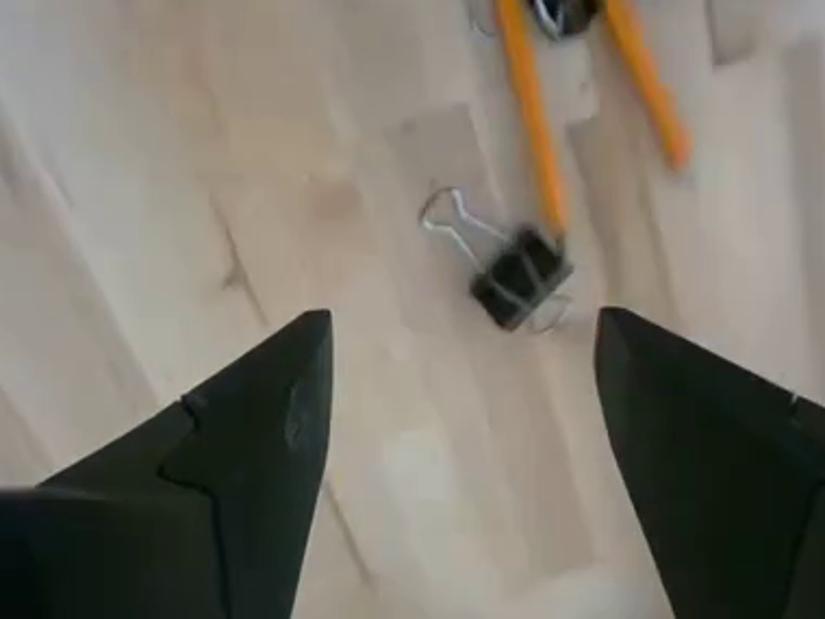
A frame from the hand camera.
Robot, how far forward along the approach axis is the clips seen at column 519, row 279 from your fingertips?

~14 cm

Compute the lateral displacement of the clips seen at column 519, row 279 from the center of the fingertips.

right 3 cm

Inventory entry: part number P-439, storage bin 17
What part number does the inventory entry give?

P-439

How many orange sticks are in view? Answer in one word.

Two

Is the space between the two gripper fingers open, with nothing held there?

Yes, nothing is held.

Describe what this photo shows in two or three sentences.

The photo looks down at a pale wooden surface with a black binder clip lying on it, its wire handles opened out. Orange pencils and part of another black clip are near the top edge. Two dark gripper fingers reach in from the lower left and lower right.

